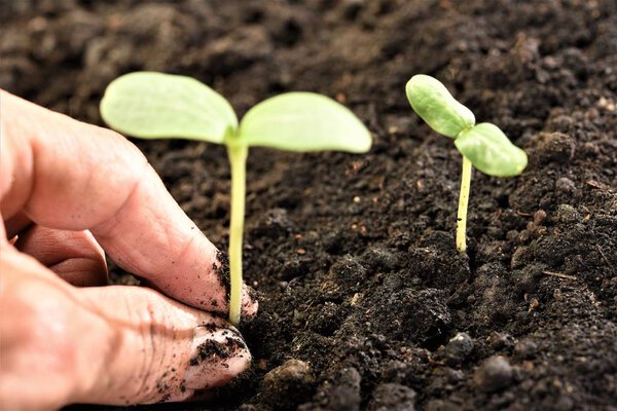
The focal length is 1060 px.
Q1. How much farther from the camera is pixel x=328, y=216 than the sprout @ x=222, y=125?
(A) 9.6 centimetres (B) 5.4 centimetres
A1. (A) 9.6 centimetres

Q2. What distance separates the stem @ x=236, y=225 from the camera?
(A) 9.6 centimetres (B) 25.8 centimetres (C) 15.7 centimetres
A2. (B) 25.8 centimetres

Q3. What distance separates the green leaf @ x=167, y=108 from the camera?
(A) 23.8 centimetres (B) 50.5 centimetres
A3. (A) 23.8 centimetres

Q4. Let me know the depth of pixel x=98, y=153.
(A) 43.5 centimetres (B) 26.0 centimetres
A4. (B) 26.0 centimetres

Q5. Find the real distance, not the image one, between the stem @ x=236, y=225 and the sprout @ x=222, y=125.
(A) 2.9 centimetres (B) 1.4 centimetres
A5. (A) 2.9 centimetres

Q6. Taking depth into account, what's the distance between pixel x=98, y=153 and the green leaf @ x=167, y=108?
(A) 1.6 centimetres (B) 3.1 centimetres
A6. (B) 3.1 centimetres

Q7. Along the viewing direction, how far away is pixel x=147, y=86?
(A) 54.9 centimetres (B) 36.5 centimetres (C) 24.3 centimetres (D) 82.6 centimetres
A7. (C) 24.3 centimetres

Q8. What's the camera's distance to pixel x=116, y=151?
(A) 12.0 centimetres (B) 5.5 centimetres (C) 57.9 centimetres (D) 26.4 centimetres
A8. (D) 26.4 centimetres

